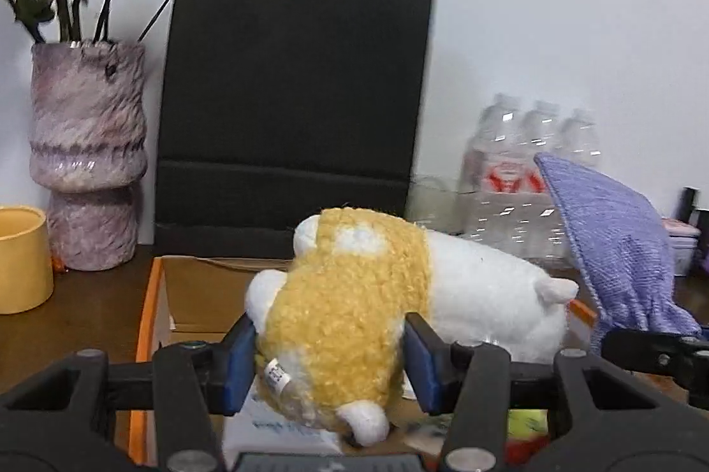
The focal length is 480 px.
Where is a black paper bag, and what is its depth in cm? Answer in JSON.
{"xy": [298, 98], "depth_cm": 44.3}
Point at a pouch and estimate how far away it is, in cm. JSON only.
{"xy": [615, 244], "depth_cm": 20.3}
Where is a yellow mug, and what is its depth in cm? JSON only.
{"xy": [1, 260], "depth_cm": 34.0}
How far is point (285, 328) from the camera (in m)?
0.133
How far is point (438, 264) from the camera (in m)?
0.171
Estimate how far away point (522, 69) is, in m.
0.575
